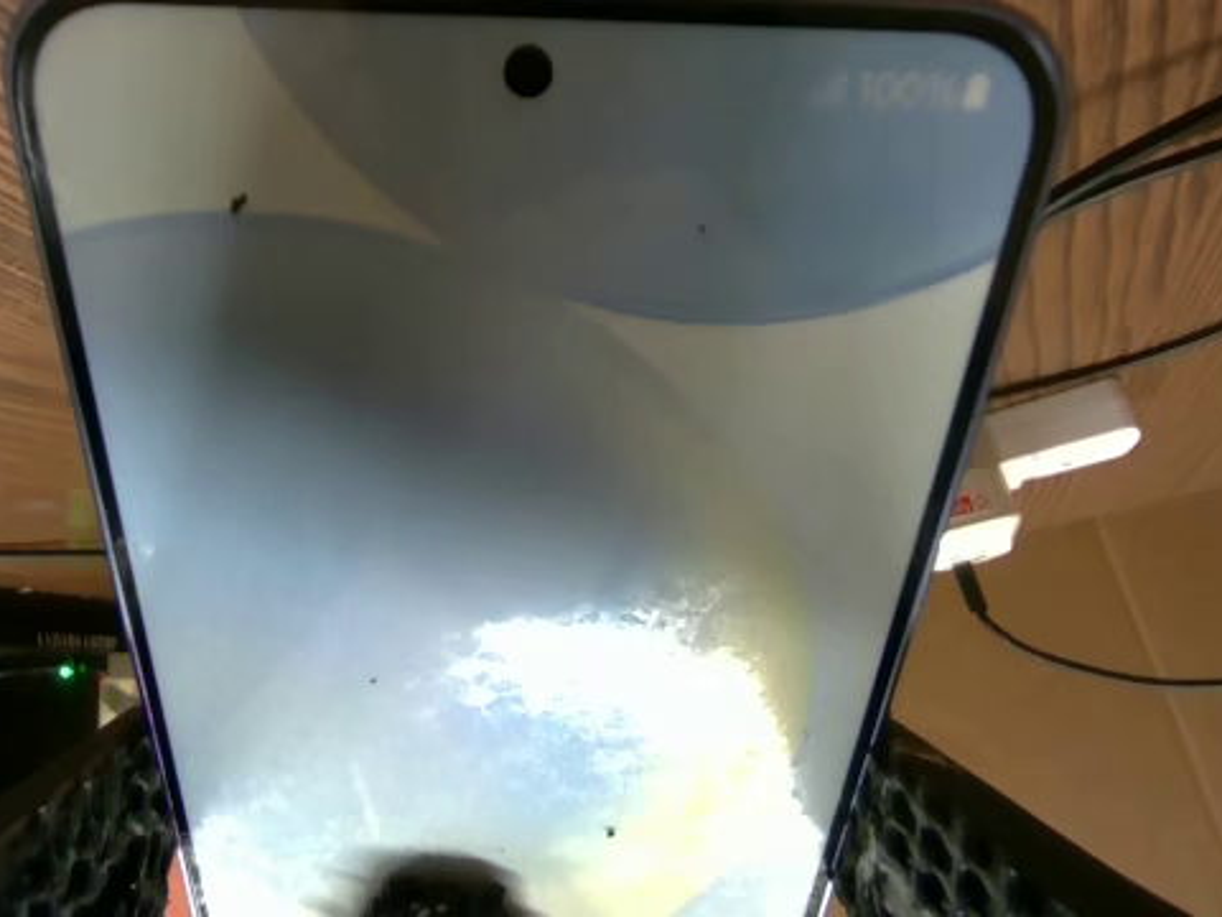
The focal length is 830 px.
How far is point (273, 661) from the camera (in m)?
0.080
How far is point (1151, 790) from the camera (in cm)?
63.0
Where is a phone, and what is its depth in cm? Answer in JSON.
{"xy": [530, 276], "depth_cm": 6.3}
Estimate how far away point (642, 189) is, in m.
0.060
